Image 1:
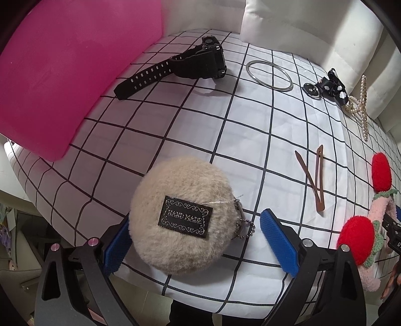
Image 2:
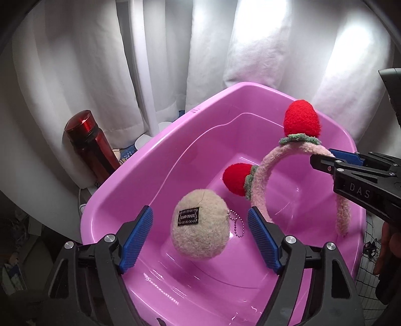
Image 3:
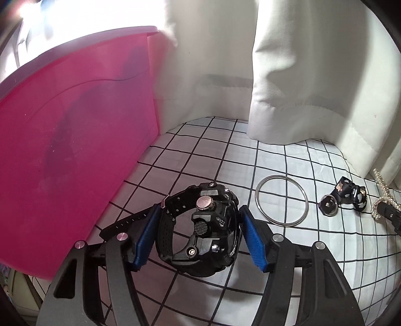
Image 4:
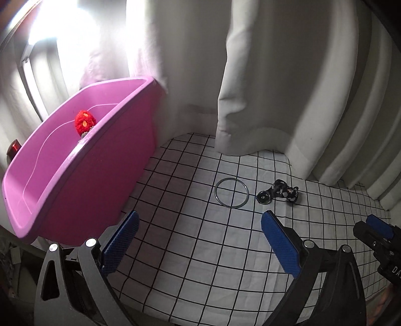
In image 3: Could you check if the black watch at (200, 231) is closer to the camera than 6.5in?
Yes
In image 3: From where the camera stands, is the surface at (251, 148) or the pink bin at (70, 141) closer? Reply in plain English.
Between the surface at (251, 148) and the pink bin at (70, 141), the one closer to the camera is the pink bin at (70, 141).
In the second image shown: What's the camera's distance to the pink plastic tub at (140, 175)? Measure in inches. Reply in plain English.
The distance between the lens and the pink plastic tub at (140, 175) is 5.8in.
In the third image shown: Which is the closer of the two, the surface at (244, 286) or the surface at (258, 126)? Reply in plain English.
Measured from the camera, the closer of the surface at (244, 286) and the surface at (258, 126) is the surface at (244, 286).
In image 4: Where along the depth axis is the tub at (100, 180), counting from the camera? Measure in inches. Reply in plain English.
The tub at (100, 180) lies at roughly 7.8in from the camera.
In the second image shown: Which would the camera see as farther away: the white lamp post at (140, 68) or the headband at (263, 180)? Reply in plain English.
Ranking the white lamp post at (140, 68) and the headband at (263, 180) by depth, the farther comes out as the white lamp post.
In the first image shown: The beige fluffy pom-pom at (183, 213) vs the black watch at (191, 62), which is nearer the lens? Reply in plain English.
Of the beige fluffy pom-pom at (183, 213) and the black watch at (191, 62), the one in front from the camera's view is the beige fluffy pom-pom.
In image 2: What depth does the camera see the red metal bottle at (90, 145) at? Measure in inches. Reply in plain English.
Along the camera's viewing axis, the red metal bottle at (90, 145) is 9.0in out.
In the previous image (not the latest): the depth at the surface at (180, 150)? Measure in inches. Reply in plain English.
Looking through the camera, the surface at (180, 150) is about 9.4in away.
